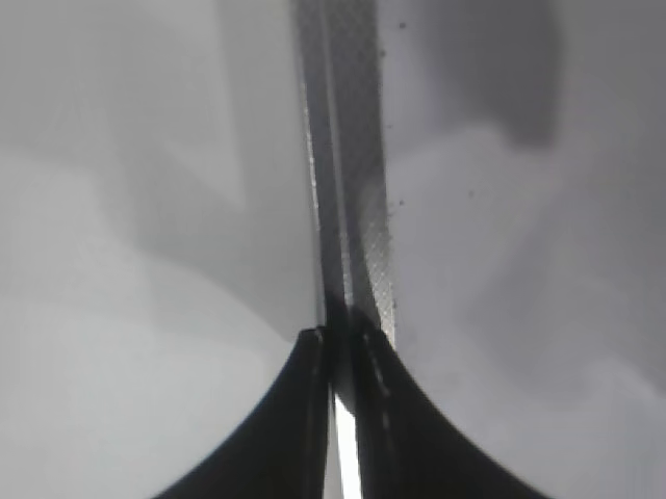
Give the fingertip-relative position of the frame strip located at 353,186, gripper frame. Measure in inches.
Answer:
Should be 0.1 inches to the right, 1.5 inches up and 1.2 inches forward.
